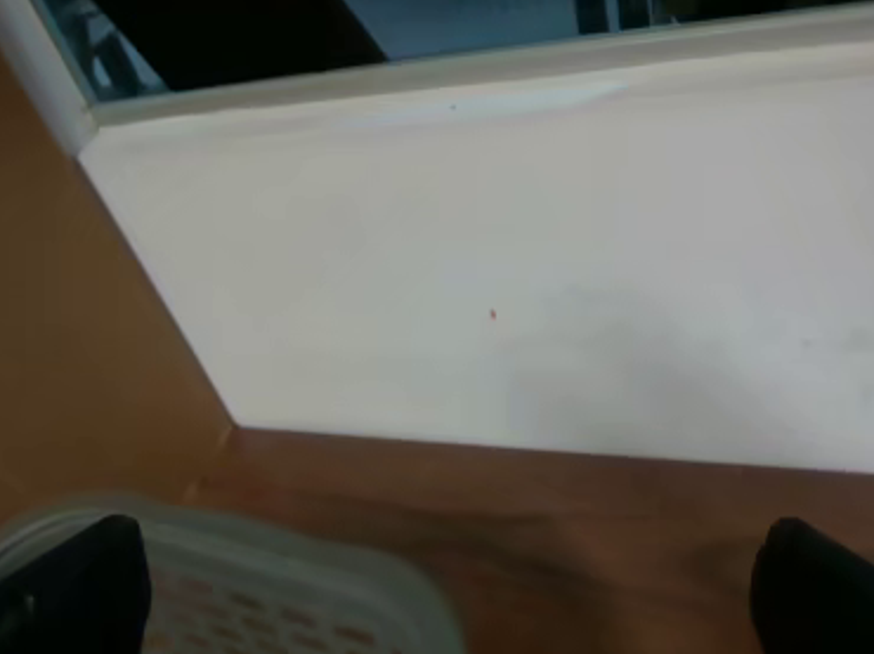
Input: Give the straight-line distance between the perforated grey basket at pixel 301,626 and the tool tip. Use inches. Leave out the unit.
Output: 13.2
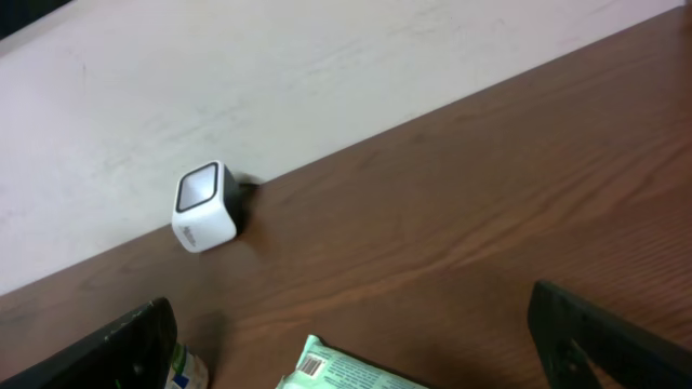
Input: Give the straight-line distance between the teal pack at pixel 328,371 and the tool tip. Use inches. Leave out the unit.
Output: 7.1
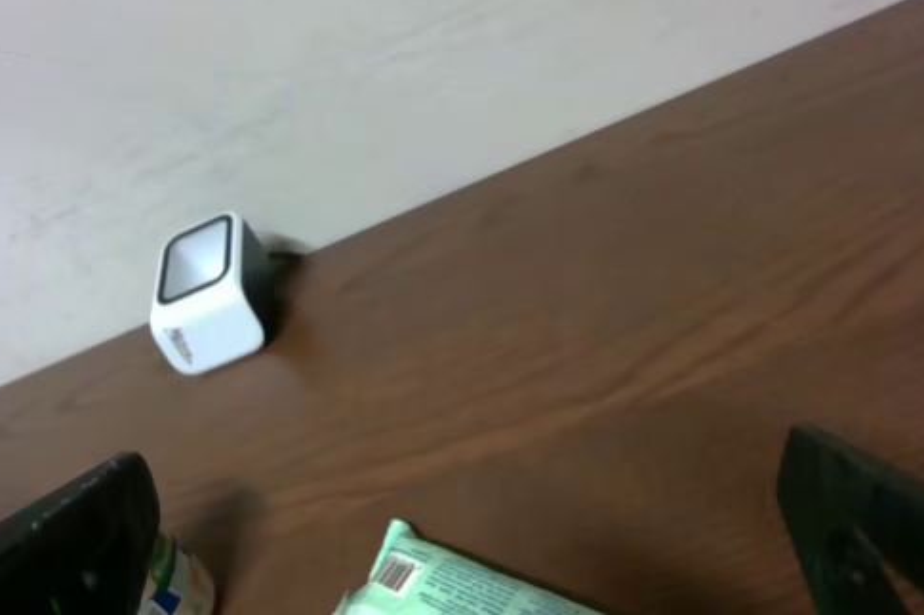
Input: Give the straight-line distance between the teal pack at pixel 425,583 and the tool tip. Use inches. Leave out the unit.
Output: 7.1
